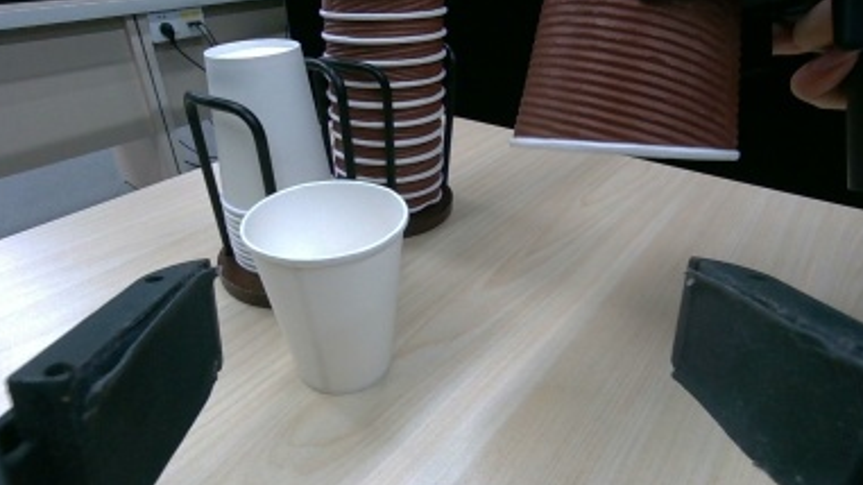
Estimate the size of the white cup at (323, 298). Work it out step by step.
Real span ≈ 10.7 cm
Endpoints: (323, 182), (323, 390)
Apparent span = 390 − 182 = 208 px
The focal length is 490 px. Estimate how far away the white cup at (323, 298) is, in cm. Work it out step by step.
Distance from the camera = focal length × real span / apparent span = 490 × 10.7 / 208 = 25.2 cm
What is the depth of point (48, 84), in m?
1.294
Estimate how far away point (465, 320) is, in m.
0.297
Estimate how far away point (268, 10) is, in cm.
166.5
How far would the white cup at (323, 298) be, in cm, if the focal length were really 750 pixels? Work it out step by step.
Distance from the camera = focal length × real span / apparent span = 750 × 10.7 / 208 = 38.6 cm
